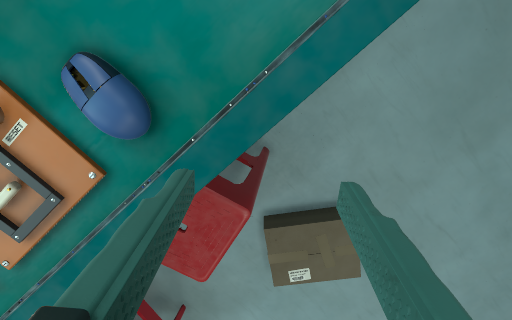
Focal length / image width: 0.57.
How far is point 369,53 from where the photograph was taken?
1064 millimetres

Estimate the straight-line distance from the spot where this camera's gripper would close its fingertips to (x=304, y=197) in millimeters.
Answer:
1129

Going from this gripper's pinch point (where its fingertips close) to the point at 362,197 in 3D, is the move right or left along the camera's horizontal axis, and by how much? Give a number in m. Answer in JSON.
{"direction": "right", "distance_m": 0.046}

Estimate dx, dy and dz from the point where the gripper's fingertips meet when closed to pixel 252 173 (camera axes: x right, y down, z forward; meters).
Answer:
(-0.017, 0.027, 0.773)

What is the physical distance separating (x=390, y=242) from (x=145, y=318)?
1.410 meters

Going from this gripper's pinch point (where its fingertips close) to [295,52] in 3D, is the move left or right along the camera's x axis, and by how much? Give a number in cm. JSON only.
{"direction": "right", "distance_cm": 3.7}

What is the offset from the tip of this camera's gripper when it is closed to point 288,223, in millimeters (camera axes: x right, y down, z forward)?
(127, 244, 1044)

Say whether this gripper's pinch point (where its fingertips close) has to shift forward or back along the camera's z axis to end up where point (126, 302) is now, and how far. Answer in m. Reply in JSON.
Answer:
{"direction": "back", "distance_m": 0.083}

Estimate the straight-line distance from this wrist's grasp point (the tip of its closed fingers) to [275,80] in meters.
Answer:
0.194

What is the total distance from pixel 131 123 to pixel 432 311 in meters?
0.311

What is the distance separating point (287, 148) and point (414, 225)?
0.670 metres

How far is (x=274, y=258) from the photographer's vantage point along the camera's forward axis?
1247mm

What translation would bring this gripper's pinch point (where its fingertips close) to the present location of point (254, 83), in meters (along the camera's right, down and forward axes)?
(-0.008, -0.102, 0.164)

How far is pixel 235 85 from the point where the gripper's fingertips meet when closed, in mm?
195

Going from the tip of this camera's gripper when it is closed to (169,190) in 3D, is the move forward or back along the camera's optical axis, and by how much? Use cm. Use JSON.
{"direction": "back", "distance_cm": 3.0}

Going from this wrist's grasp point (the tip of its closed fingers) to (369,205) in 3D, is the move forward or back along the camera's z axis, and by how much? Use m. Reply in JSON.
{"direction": "back", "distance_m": 0.029}

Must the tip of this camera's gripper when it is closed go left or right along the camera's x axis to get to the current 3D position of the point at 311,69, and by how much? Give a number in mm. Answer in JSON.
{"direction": "right", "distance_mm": 55}

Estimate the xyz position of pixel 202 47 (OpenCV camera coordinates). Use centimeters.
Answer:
(-5.8, -12.1, 31.9)

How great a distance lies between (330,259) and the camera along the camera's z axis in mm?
1242

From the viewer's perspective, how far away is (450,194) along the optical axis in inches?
49.10
